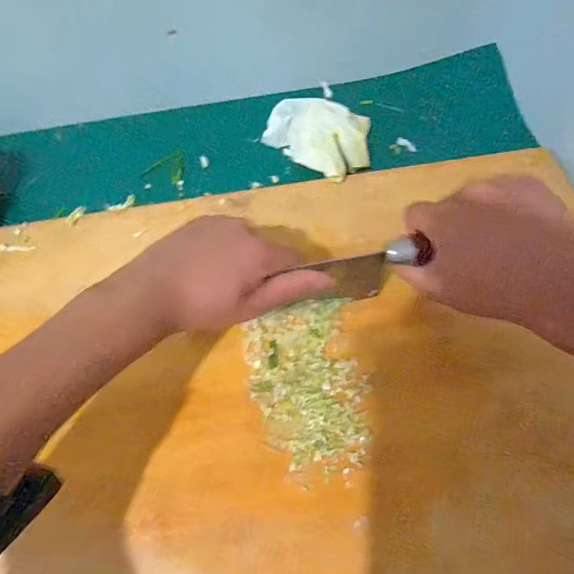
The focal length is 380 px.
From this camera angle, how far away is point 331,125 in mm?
414

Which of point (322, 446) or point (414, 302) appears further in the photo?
point (414, 302)

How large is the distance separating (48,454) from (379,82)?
567 mm

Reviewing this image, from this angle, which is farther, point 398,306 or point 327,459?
point 398,306

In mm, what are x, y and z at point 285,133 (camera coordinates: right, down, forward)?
(-2, -189, 465)

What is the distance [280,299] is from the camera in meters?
0.279

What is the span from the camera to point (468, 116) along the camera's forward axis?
47.1cm

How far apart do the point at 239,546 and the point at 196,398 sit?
112 millimetres

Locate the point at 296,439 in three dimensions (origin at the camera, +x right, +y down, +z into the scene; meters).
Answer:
(0.007, 0.121, 0.300)

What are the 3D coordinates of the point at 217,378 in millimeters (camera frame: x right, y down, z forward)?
(-60, 79, 326)

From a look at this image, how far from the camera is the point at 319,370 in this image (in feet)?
1.065

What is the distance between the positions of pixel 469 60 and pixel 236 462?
0.559 metres

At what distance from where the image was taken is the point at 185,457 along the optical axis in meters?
0.302

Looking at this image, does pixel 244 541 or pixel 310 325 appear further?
pixel 310 325

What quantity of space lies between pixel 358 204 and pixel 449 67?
0.263 metres

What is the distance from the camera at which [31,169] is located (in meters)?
0.458

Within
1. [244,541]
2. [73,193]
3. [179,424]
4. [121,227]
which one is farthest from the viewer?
[73,193]

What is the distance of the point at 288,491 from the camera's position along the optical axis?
0.285 m

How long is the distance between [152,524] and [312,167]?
0.362 m

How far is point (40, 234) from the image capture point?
42.1 centimetres

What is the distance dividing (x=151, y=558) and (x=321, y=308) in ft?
0.762

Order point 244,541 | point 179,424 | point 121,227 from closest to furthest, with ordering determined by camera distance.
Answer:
1. point 244,541
2. point 179,424
3. point 121,227

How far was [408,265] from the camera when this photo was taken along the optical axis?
0.912 ft
